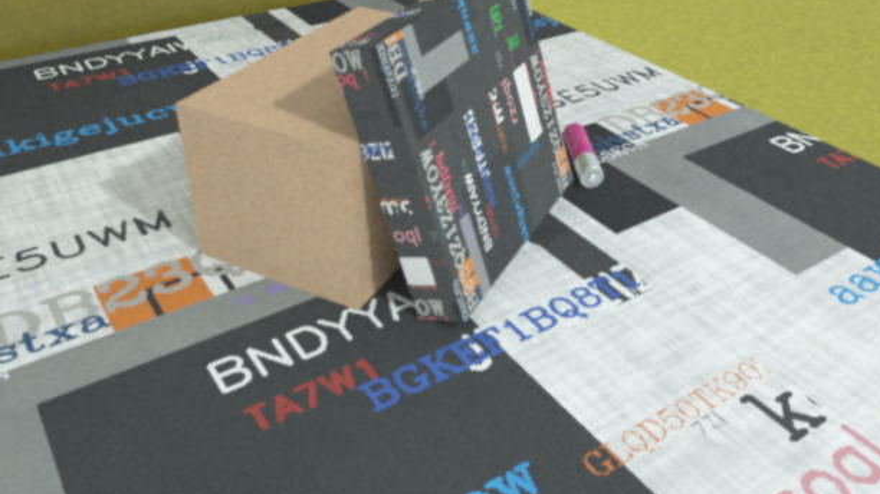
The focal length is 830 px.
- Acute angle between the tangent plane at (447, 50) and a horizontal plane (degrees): 72
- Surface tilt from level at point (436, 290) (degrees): 90
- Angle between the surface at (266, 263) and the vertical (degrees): 0
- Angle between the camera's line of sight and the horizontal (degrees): 36
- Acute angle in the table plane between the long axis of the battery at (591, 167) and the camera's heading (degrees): 3
